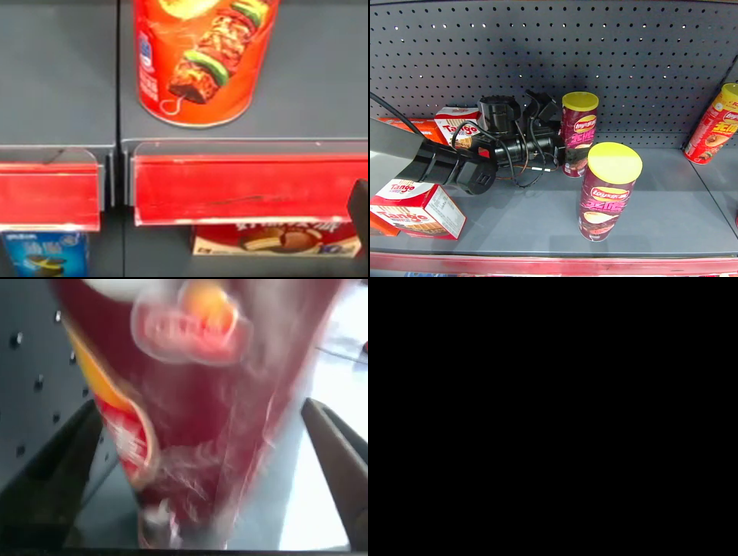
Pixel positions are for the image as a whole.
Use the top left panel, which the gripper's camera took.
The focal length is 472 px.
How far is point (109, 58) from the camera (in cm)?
30.3
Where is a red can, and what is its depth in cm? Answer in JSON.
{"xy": [205, 26], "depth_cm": 21.2}
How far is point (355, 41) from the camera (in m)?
0.300
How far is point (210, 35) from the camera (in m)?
0.216
